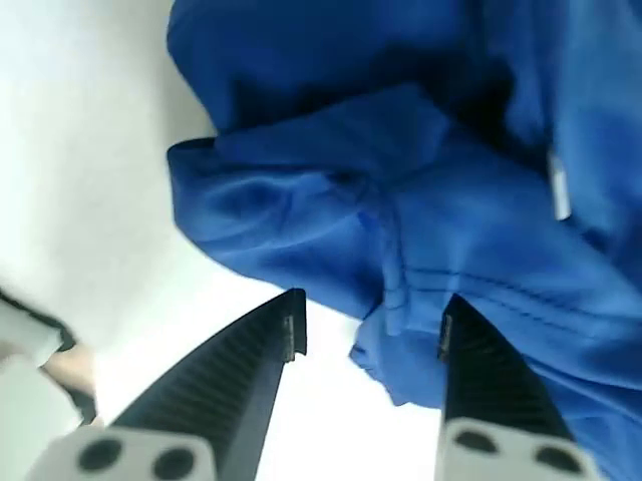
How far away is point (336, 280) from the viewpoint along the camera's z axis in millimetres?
167

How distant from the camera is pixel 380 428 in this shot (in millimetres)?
222

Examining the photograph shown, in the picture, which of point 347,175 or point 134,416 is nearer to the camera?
point 134,416

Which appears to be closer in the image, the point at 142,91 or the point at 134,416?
the point at 134,416

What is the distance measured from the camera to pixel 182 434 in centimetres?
8.1

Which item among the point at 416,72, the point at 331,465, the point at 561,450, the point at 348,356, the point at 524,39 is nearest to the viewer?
the point at 561,450

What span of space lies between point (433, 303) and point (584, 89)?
7.5 centimetres

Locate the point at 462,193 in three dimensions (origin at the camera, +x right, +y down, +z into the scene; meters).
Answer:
(0.038, -0.013, 0.129)

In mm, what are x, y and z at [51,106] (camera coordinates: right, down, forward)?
(-100, -48, 163)

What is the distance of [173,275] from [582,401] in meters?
0.16

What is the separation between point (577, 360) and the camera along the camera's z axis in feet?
0.48

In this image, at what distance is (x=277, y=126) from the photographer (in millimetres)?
134

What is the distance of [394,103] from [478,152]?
0.03 metres

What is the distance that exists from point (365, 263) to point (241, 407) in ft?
0.27

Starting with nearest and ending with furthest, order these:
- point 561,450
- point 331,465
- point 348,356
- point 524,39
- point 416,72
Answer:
1. point 561,450
2. point 524,39
3. point 416,72
4. point 348,356
5. point 331,465

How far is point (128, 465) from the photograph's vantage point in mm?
70

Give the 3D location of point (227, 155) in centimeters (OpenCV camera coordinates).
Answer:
(-3.2, -2.6, 13.9)

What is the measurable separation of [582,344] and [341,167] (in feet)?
0.31

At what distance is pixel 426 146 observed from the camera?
0.429 ft

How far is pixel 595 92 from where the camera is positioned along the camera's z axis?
10.8 cm

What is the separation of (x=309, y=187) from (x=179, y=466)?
8.8 cm

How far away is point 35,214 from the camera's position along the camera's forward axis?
18.6cm

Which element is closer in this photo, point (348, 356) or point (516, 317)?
point (516, 317)
